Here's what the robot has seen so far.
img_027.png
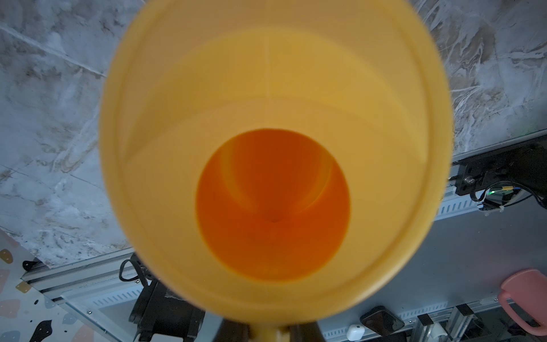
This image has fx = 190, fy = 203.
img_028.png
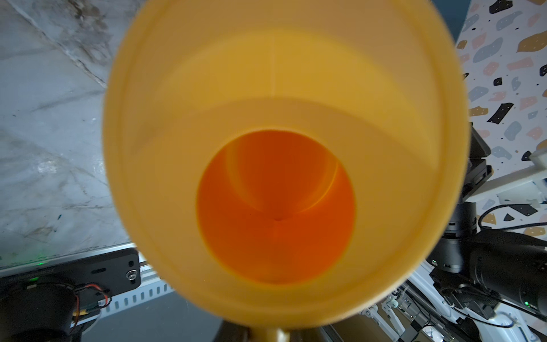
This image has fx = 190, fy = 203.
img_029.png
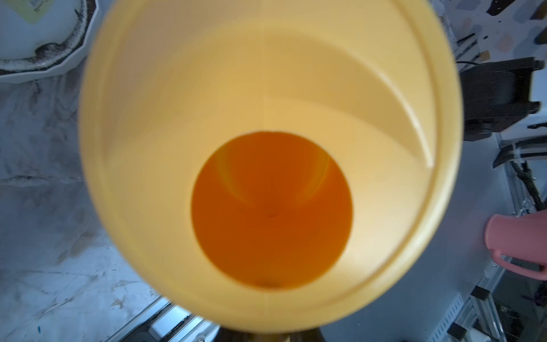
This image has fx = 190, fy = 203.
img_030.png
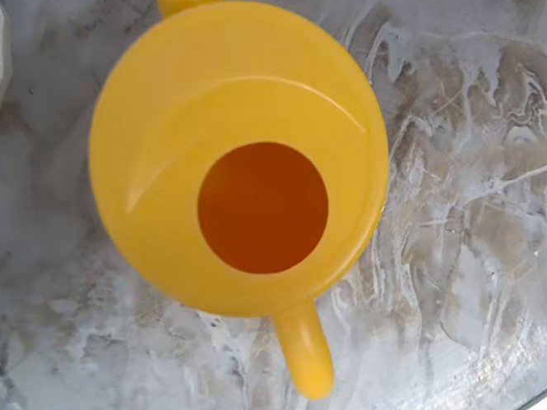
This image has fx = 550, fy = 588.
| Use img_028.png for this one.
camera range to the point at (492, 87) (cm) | 52.3 |
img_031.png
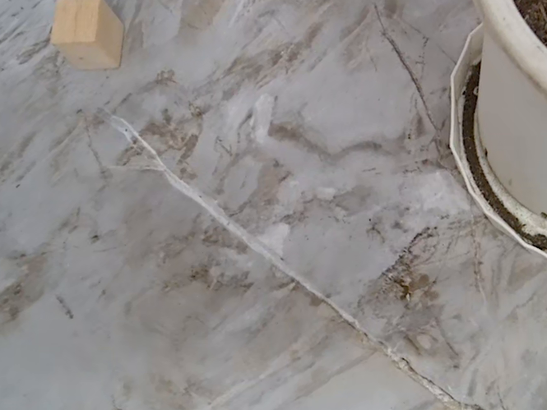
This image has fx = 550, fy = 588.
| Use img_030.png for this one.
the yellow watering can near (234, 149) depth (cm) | 17.3 |
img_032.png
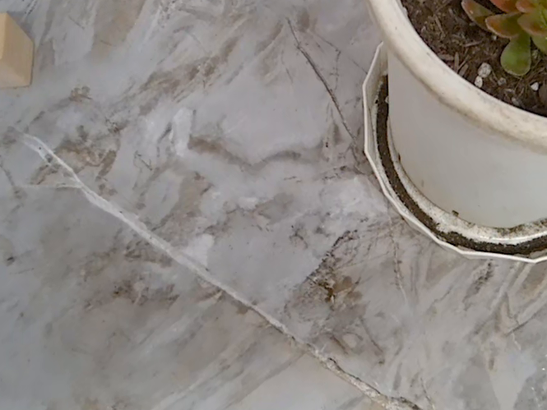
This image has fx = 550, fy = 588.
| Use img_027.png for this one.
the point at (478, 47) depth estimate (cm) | 25.1 |
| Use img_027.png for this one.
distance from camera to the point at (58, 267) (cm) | 35.6 |
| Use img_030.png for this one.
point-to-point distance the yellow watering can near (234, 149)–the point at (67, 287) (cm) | 16.0 |
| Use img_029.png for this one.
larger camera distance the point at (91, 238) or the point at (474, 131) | point at (474, 131) |
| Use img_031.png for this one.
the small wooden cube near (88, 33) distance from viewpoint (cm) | 35.9 |
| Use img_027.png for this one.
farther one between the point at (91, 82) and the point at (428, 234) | point at (428, 234) |
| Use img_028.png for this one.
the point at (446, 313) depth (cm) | 44.9 |
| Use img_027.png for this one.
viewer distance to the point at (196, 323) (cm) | 26.4 |
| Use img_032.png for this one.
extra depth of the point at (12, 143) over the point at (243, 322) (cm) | 5.8 |
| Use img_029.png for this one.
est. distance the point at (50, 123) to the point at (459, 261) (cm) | 79.1 |
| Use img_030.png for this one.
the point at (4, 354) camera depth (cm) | 29.0 |
